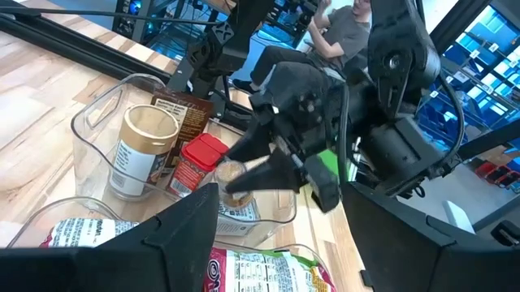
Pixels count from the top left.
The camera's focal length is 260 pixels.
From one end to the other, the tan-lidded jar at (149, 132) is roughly 119 millimeters.
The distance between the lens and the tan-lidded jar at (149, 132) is 290 millimeters.
